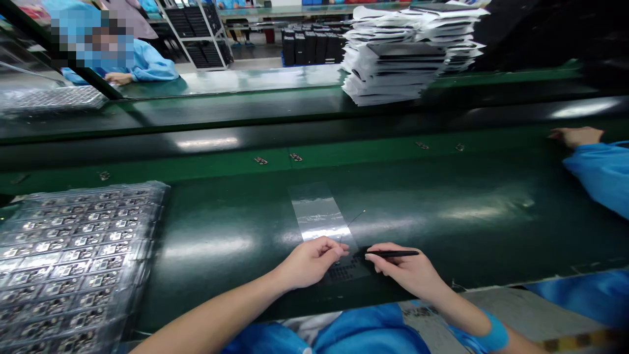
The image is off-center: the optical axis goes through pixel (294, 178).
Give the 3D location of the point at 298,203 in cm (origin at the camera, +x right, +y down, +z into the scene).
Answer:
(1.1, 8.3, 39.2)

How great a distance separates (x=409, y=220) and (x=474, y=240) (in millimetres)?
142

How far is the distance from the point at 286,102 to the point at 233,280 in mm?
829

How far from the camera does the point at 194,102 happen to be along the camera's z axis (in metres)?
0.746

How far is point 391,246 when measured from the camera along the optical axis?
27.7 centimetres

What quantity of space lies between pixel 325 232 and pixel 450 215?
0.305 metres

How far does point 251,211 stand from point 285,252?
0.142 metres

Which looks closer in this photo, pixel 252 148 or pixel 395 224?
pixel 395 224

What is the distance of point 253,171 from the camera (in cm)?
45.7

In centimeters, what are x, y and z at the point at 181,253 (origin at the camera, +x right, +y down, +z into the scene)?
(-23.8, 20.8, 32.8)

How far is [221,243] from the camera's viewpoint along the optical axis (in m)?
0.336

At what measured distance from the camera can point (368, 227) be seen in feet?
1.155

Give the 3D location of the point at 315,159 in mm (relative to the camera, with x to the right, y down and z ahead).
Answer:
(66, -75, 484)

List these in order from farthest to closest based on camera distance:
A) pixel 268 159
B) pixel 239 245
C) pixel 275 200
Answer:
pixel 268 159 > pixel 275 200 > pixel 239 245

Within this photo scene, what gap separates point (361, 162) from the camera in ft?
1.550

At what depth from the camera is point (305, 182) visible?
43.0 cm

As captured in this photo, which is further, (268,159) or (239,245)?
(268,159)

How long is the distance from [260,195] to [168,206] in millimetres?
231

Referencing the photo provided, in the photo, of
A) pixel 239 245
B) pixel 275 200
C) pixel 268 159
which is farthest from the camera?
pixel 268 159

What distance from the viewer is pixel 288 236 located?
1.116 ft

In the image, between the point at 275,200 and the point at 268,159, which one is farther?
the point at 268,159

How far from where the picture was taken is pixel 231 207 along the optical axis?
1.279 ft

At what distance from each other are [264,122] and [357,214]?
1.871 ft
